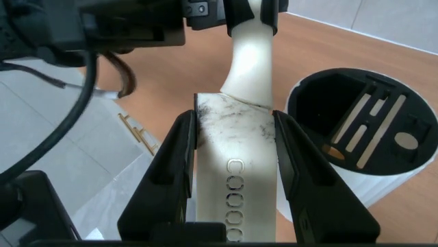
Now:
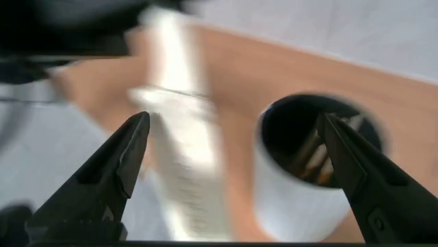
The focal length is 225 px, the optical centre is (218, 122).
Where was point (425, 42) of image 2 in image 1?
out of view
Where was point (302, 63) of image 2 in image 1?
[329, 38]
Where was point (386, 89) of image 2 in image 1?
[423, 70]
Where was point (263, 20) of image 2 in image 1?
out of view
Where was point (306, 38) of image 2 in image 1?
[337, 9]
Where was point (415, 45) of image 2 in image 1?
out of view
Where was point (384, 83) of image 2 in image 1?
[421, 63]
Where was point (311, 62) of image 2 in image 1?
[338, 37]
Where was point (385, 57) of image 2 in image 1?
[429, 33]
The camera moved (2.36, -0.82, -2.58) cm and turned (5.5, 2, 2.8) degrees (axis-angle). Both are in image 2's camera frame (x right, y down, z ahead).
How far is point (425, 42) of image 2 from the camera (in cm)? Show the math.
Same point in image 1: out of view, so can't triangulate
Depth by eye: about 49.0 cm
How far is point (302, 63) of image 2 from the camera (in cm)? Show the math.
Same point in image 1: (329, 38)
Lens distortion: small
Corrected for the turn = (329, 38) rotated by (-5.5, -2, -2.8) degrees = (313, 58)
Parallax in x = 313 - 302 = 11 px
Pixels from centre = 313 - 218 = 95 px
Depth = (focal length * move right - pixels from centre * move ahead) / parallax = (225 * 2.36 - 95 * (-2.58)) / 11 = (531 - (-245.1)) / 11 = 776.1 / 11 = 70.6 cm
